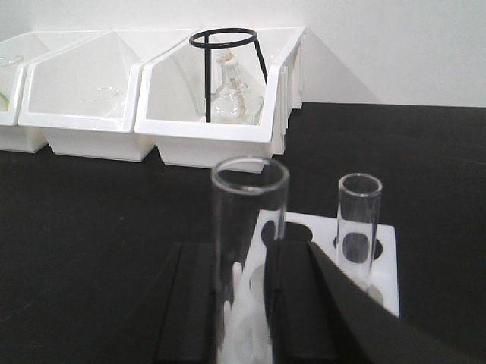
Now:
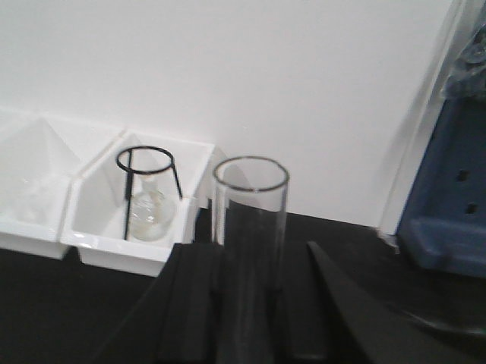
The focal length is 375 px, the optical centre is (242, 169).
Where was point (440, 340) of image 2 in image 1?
out of view
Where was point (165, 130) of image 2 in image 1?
[244, 20]
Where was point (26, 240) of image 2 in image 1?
[103, 141]
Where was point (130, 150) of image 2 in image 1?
[205, 34]
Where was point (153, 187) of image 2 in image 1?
[234, 73]
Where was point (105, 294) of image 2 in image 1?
[190, 190]
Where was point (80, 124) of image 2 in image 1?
[151, 31]
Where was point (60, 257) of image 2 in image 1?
[140, 159]
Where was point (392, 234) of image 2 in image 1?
out of view
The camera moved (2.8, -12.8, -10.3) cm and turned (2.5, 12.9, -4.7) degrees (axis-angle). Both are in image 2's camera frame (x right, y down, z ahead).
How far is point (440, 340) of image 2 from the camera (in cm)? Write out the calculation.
Match in image 1: out of view, so can't triangulate
Estimated depth ≈ 49.1 cm
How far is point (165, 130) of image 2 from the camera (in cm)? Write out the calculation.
Match in image 1: (244, 20)
Lens distortion: small
Without the rotation = (244, 20) rotated by (-2.5, -12.9, 4.7) degrees = (171, 33)
Parallax in y = 33 − 130 = -97 px
Pixels from centre = 33 − 169 = -136 px
Depth = (focal length × move down − pixels from centre × move ahead) ÷ parallax = (375 × (-12.8) − (-136) × (-10.3)) ÷ (-97) = (-4800 − 1400.8) ÷ (-97) = -6200.8 ÷ (-97) = 63.9 cm
